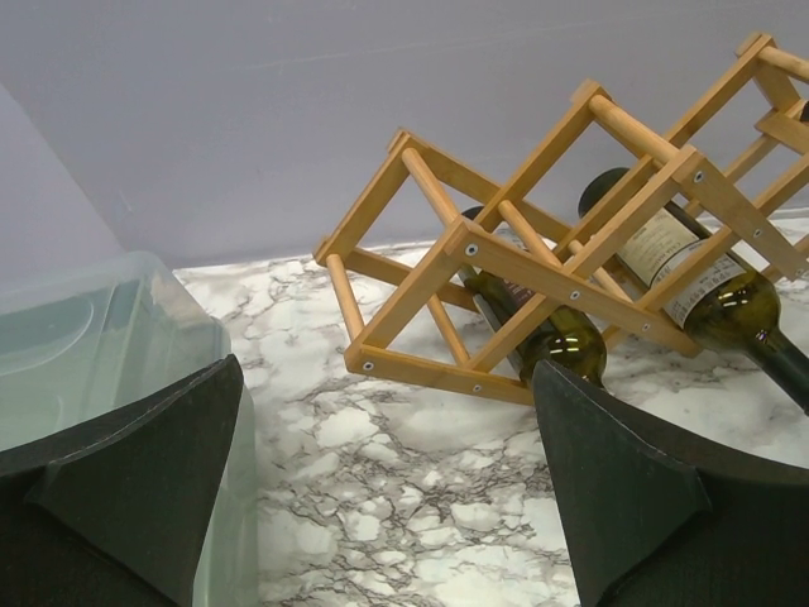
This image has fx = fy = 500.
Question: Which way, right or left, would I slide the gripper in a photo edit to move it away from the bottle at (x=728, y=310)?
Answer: left

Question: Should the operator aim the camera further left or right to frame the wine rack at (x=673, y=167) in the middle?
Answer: right

